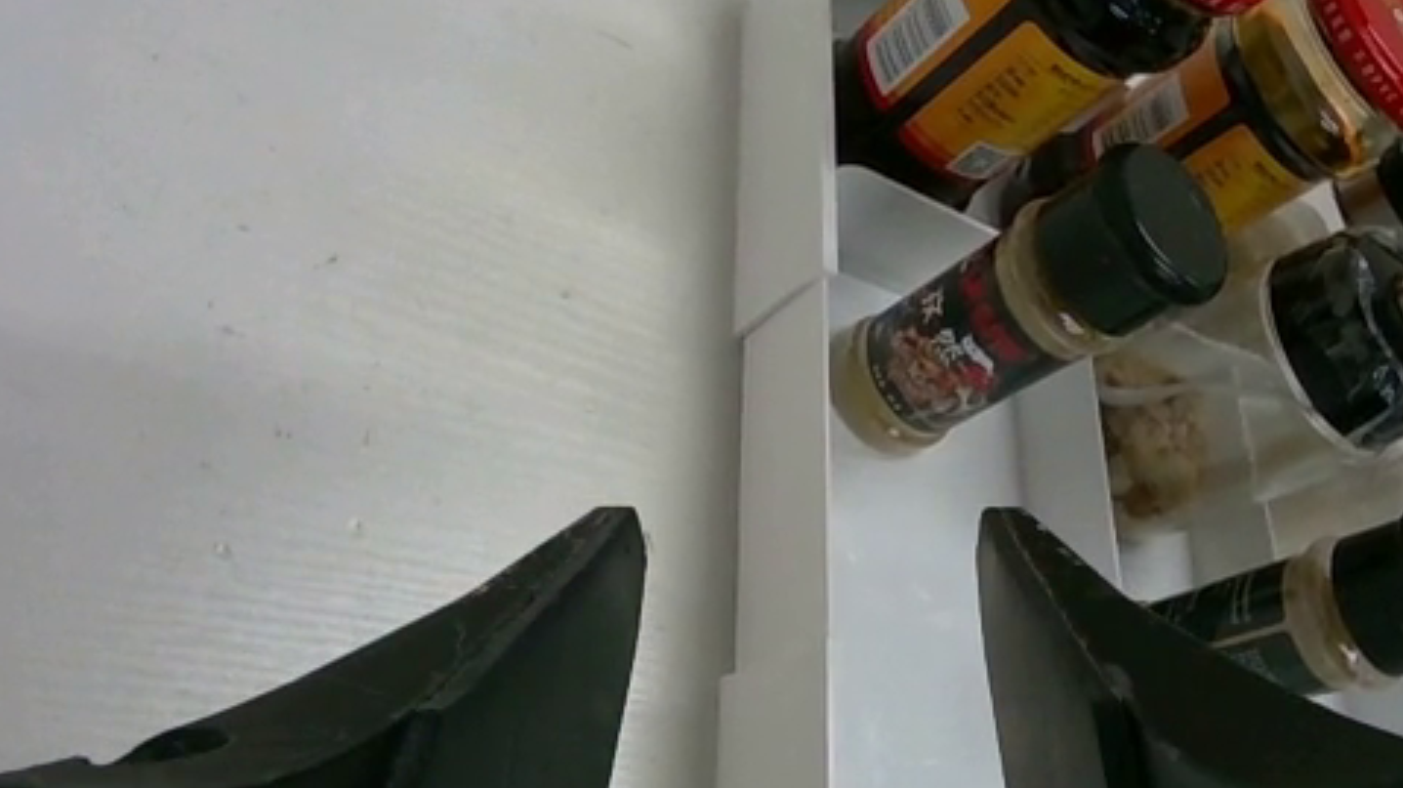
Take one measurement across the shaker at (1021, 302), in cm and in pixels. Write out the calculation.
Physical size ≈ 3.4 cm
Endpoints: (991, 244), (1056, 371)
Apparent size = √((1056 - 991)² + (371 - 244)²) = 143 px
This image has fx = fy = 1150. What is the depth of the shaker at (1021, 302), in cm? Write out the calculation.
Depth = focal length · physical size / apparent size = 1150 · 3.4 / 143 = 27.3 cm
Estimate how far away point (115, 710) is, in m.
0.192
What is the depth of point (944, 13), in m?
0.290
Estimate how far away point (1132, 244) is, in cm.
24.1
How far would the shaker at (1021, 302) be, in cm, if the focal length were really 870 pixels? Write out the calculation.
Depth = focal length · physical size / apparent size = 870 · 3.4 / 143 = 20.7 cm
